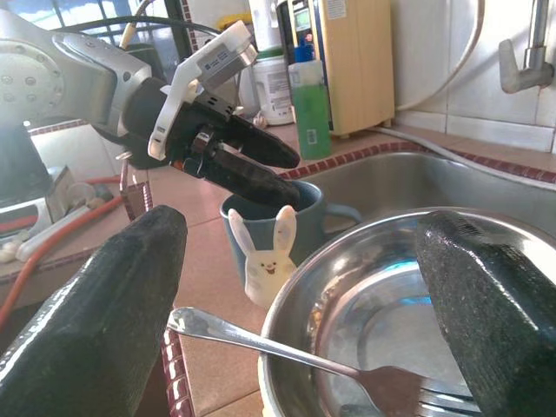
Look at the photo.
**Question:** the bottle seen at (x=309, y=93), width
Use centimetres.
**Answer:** 6.1 centimetres or so.

